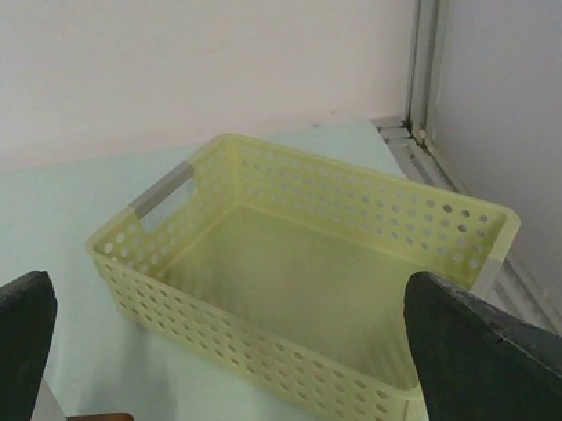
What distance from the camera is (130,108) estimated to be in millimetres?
743

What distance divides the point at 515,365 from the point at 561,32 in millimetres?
490

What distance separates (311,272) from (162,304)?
0.511 ft

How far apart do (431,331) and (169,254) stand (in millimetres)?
455

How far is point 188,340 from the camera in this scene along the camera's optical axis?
468 mm

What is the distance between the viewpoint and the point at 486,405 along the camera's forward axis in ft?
0.34

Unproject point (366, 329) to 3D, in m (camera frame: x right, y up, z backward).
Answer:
(0.069, -0.099, -0.500)

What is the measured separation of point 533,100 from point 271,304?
0.30 meters

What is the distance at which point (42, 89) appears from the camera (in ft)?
2.31

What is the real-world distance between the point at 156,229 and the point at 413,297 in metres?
0.42

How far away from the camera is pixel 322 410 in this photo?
0.42m

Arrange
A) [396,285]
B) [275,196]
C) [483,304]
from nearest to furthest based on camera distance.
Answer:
[483,304], [396,285], [275,196]

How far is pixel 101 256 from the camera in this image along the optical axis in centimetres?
46.9

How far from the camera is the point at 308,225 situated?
60.6 centimetres

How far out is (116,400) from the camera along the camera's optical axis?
0.45m

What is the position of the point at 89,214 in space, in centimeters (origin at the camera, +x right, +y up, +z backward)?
(-21.2, -0.5, -63.8)

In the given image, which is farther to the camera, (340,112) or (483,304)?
(340,112)

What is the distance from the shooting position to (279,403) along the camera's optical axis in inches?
17.47

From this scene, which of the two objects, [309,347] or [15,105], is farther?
[15,105]

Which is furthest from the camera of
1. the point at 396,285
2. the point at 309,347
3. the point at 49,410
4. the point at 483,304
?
the point at 396,285

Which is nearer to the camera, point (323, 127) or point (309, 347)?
point (309, 347)

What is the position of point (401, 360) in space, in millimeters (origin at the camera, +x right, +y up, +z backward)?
(93, -118, -474)

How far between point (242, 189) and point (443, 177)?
257 millimetres
